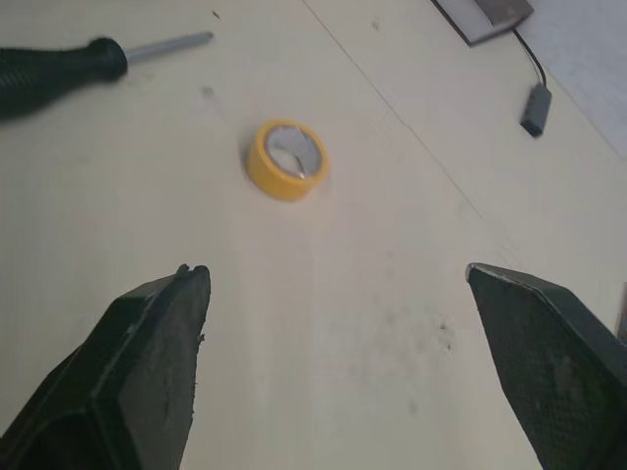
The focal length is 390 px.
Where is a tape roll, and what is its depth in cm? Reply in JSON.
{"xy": [288, 161], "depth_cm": 22.8}
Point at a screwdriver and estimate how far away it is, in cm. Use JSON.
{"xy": [35, 77], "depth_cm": 16.9}
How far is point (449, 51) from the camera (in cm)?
43.4
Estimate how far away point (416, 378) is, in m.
0.218
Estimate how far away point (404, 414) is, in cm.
20.4
